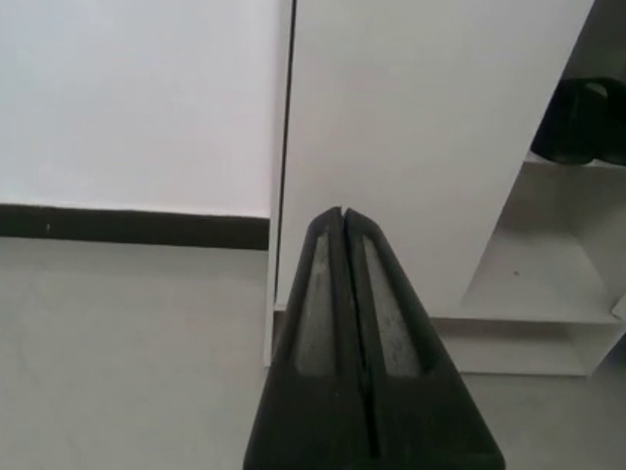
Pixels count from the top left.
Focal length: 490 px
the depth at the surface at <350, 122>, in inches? Roughly 20.0 in from the viewpoint.
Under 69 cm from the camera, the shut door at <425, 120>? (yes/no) yes
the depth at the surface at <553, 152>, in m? Depth: 0.619 m.
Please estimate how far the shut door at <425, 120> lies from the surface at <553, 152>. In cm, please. Approximately 21.2 cm.
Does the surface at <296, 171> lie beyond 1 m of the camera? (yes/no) no
